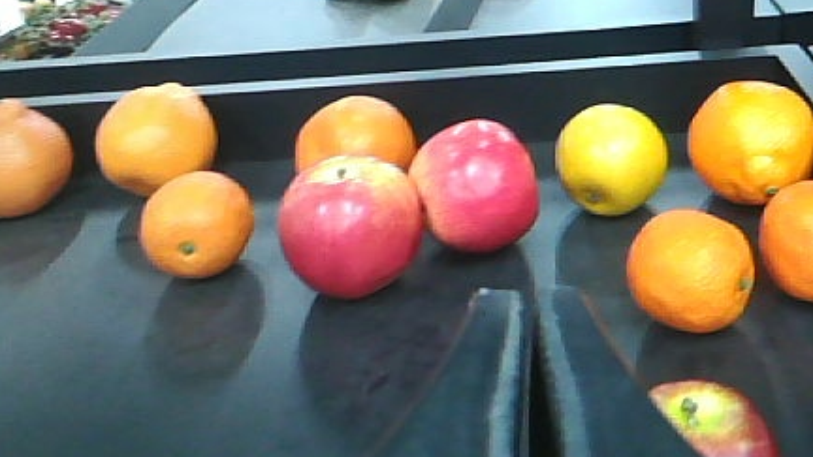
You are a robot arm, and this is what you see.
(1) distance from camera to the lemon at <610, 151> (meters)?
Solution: ~0.674 m
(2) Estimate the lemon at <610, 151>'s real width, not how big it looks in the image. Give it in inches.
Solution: ~3.3 in
